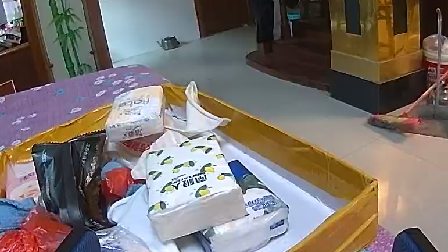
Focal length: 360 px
**Question:** How must the red plastic bag at x=26, y=247 translate in the camera frame (left/right, up/down, forward/back) to arrive where the lemon-print tissue pack at x=194, y=192 is? Give it in millimetres.
**Answer:** right 100; up 34; forward 24

**Question:** If the gripper fingers can only open to 80 millimeters, is the lemon-print tissue pack narrow enough to fit between them?
**Answer:** Yes.

